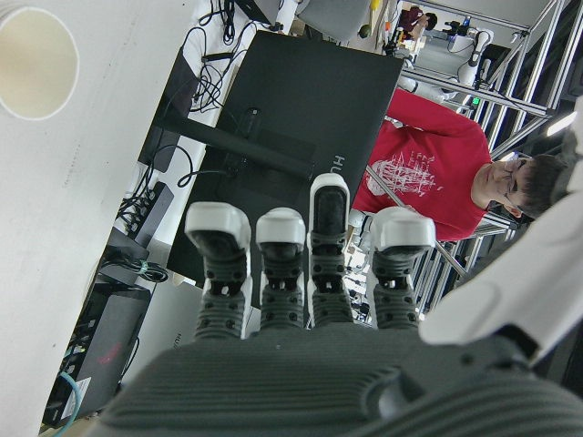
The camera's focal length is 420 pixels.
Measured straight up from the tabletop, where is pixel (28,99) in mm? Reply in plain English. It's 95 mm up.
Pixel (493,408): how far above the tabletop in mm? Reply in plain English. It's 409 mm up.
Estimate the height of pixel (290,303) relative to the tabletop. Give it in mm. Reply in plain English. Its height is 356 mm.
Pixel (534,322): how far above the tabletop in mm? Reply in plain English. Its height is 415 mm.
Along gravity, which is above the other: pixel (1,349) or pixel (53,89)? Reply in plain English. Pixel (53,89) is higher.
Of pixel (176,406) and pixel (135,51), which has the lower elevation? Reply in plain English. Pixel (135,51) is lower.
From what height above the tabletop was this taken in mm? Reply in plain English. It's 375 mm up.
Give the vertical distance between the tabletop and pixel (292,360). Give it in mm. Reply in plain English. Its height is 370 mm.
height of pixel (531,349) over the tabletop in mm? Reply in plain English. Its height is 417 mm.
